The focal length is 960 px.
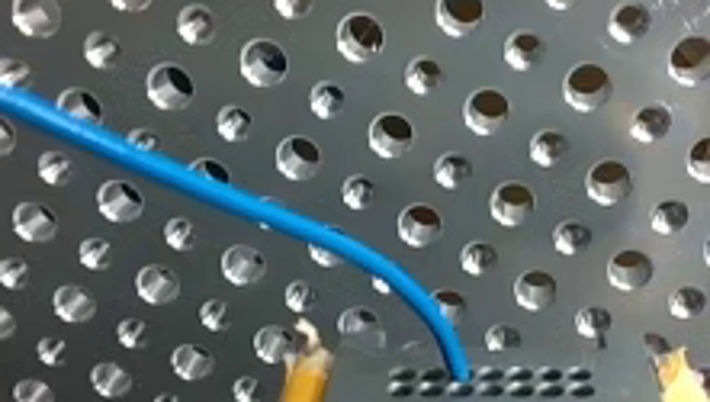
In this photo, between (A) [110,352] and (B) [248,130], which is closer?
(B) [248,130]

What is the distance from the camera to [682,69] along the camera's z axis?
18.6 cm

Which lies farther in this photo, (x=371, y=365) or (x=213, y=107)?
(x=213, y=107)

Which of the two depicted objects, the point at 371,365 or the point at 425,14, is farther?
the point at 425,14

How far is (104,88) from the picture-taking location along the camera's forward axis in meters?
0.203

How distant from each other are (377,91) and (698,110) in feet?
0.206

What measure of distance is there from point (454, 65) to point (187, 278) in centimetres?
7.6

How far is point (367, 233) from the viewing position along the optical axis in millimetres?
204

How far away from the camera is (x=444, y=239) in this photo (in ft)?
0.660

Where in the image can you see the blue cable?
[107,146]

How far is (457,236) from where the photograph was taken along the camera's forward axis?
20.0 centimetres

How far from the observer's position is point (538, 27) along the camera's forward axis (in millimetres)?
182

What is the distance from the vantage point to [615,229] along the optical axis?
0.635 ft

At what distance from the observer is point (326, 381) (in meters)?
0.127

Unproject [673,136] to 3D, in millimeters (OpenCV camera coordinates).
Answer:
(62, -13, 184)

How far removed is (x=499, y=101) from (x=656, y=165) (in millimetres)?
34

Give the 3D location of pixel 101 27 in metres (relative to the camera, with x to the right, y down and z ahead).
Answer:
(-0.049, -0.033, 0.198)

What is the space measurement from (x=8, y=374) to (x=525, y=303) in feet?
0.397
